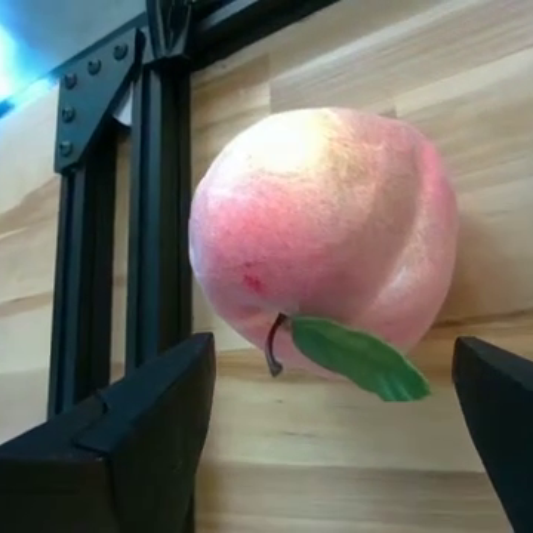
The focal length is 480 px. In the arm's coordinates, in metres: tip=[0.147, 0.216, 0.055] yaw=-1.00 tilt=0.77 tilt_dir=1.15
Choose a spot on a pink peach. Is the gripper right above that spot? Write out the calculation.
Pink peach: at (324, 237)
Going straight down, the gripper lands at: (335, 354)
Error right in the image ≈ 0.001 m
Error up in the image ≈ 0.026 m
Image right, in the arm's axes = (cos(yaw), sin(yaw)) = (cos(-1.00), sin(-1.00)) = (0.540, -0.841)
Image up, in the arm's axes = (-sin(yaw), cos(yaw)) = (0.841, 0.540)
Move = error right × image right + error up × image up = 0.001 × (0.540, -0.841) + 0.026 × (0.841, 0.540) = (0.022, 0.013) m
Target = tip + move = (0.147, 0.216) + (0.022, 0.013) = (0.169, 0.229) m
Length of the move = √(0.022² + 0.013²) = 0.026 m
Lined up (within 0.02 m)? 0.026 ≥ 0.02, so no
